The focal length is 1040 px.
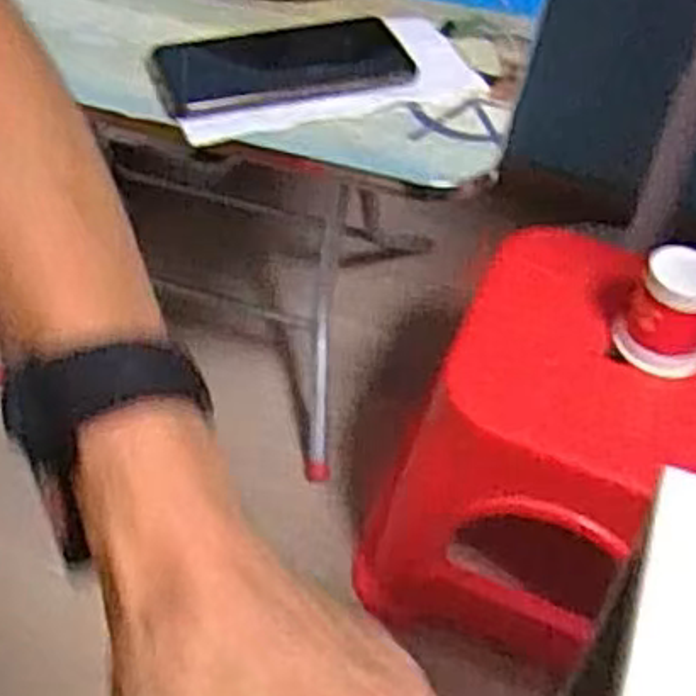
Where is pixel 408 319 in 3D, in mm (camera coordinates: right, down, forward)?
(71, -37, 1242)

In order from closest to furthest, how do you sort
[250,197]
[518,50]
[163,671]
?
1. [163,671]
2. [518,50]
3. [250,197]

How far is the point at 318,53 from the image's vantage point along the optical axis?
0.695m

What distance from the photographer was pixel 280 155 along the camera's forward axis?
0.613 m

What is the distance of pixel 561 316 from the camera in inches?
33.99

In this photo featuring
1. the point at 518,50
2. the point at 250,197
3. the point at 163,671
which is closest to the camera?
the point at 163,671

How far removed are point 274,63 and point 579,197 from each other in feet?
1.908

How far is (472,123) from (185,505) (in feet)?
1.329

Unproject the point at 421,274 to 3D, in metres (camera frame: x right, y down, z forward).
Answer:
(0.088, -0.091, 1.243)

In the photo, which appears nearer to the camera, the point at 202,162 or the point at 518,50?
the point at 518,50

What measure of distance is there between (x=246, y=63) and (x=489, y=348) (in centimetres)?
31.1

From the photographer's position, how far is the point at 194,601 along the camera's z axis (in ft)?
0.951

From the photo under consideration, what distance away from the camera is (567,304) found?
86.7 cm

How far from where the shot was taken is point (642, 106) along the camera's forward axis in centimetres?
106.1

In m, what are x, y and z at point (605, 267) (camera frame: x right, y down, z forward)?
(0.216, -0.070, 0.883)

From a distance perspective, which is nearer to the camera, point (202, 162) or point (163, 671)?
point (163, 671)

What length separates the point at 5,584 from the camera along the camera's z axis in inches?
40.08

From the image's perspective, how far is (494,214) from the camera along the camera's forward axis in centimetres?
121.6

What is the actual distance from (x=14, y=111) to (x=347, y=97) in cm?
34.6

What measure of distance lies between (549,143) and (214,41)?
0.562m

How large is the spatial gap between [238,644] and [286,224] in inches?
34.64

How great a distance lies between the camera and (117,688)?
0.283 metres
